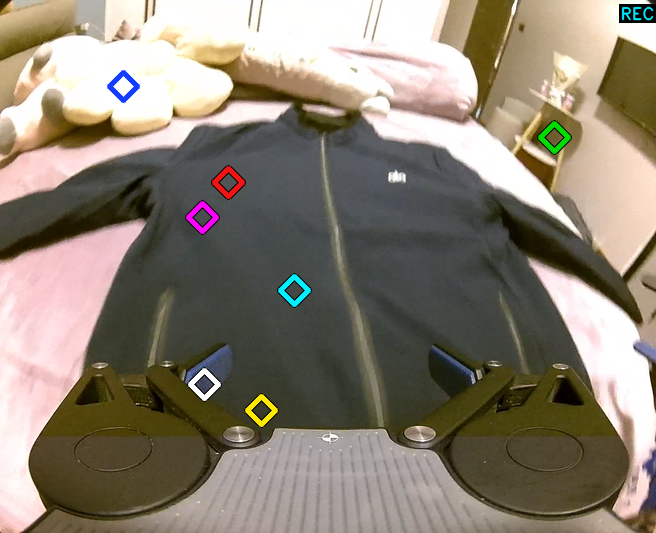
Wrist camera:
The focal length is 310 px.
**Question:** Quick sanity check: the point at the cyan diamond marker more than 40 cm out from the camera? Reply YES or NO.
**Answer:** NO

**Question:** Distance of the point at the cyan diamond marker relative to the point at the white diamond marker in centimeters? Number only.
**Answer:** 18.5

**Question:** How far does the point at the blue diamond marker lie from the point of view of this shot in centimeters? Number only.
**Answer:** 49.3

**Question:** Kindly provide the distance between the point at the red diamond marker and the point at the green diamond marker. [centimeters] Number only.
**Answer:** 242.8

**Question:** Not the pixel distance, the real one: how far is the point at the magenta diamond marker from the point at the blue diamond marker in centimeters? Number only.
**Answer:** 52.9

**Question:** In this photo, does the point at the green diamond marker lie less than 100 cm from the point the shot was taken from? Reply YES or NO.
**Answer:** NO

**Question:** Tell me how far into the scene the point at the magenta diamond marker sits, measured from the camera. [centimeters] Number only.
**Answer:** 32.5

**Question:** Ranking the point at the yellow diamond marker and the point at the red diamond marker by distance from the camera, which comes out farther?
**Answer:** point at the red diamond marker

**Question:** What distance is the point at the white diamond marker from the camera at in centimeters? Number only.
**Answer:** 10.1

